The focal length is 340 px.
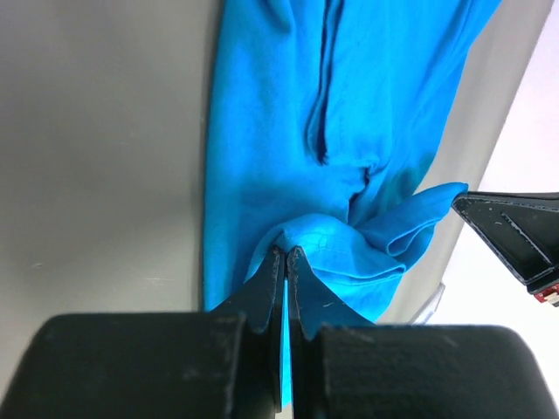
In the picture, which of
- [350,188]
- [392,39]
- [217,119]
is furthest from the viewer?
[350,188]

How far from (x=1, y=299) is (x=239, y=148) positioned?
0.097m

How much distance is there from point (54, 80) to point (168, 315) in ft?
0.292

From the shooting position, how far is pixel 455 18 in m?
0.236

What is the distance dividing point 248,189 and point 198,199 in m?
0.026

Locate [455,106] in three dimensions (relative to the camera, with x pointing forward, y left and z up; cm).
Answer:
(33.0, -16.7, 10.1)

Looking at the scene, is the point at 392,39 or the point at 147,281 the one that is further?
the point at 392,39

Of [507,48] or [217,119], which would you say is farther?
[507,48]

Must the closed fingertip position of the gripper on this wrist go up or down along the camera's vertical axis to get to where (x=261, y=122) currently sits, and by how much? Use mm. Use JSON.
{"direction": "up", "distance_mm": 57}

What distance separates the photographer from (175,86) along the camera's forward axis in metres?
0.118

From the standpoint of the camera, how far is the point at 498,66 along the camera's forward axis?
0.381 meters

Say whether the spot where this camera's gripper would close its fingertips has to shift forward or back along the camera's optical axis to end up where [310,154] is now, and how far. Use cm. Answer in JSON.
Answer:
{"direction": "forward", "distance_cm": 3.2}

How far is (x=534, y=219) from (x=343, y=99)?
18.2cm

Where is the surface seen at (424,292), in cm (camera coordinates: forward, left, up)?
(62.8, -25.9, -15.3)

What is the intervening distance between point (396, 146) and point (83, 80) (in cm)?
20.6

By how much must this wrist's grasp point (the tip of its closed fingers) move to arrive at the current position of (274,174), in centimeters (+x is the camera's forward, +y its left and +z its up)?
(1.9, 0.6, 3.7)

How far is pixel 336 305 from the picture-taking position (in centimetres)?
8.4

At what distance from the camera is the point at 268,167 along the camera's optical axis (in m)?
0.163

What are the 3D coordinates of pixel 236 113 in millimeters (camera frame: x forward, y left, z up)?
(137, 19, 39)

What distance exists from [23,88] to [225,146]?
0.069 m

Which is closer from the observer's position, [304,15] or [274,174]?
[304,15]

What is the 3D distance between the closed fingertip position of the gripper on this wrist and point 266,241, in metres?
0.019

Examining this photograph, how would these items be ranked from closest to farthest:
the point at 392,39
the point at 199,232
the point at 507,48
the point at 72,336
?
the point at 72,336
the point at 199,232
the point at 392,39
the point at 507,48

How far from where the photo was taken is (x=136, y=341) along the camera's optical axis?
3.3 centimetres

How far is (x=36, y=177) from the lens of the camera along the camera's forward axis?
98 mm

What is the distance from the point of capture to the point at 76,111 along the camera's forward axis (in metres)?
0.099

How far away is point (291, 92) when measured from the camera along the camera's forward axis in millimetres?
146
